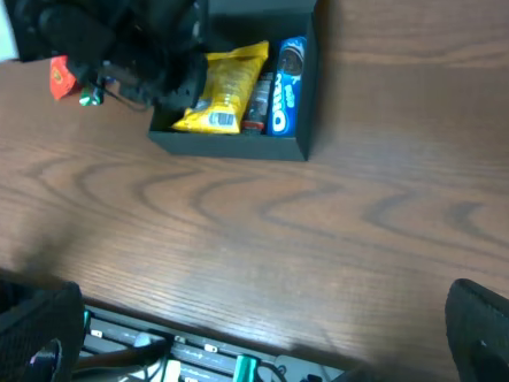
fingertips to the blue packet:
17 in
